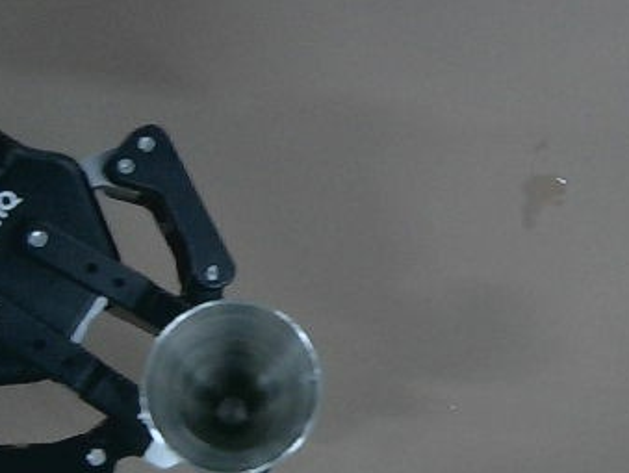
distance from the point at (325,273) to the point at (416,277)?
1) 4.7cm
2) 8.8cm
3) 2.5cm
1

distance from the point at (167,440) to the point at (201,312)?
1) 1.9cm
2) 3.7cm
2

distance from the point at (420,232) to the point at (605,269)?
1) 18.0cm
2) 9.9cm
2

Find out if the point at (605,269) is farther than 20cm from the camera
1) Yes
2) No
1

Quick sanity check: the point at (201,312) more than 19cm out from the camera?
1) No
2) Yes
2

